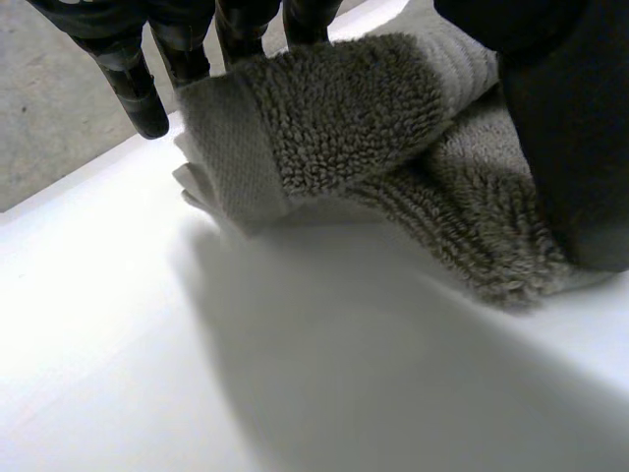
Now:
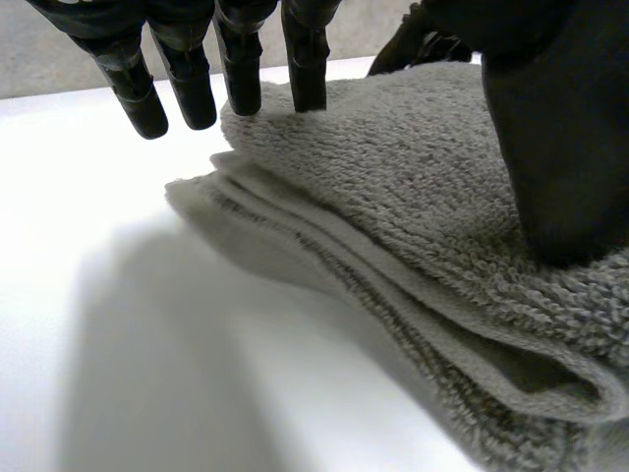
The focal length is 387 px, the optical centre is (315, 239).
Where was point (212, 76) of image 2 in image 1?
hidden
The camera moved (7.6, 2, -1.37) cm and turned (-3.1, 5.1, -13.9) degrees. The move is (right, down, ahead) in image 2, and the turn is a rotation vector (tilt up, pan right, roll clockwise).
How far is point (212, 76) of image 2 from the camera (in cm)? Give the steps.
In image 1: hidden, so can't triangulate
Depth ≈ 66.1 cm
